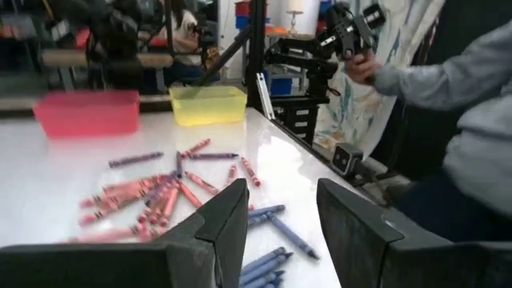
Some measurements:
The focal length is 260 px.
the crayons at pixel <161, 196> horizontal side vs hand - left
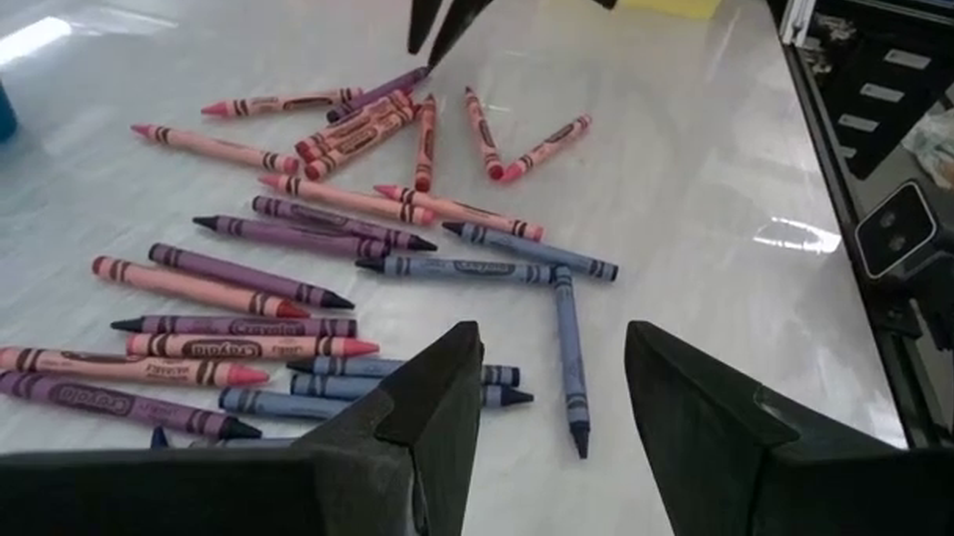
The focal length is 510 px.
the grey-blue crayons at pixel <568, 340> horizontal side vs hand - right
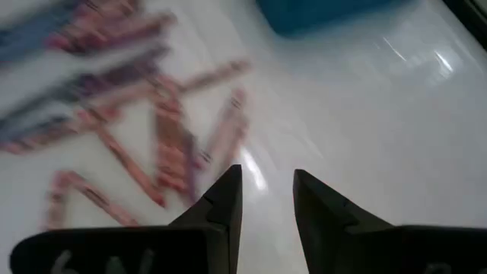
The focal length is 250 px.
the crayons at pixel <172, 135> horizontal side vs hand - left
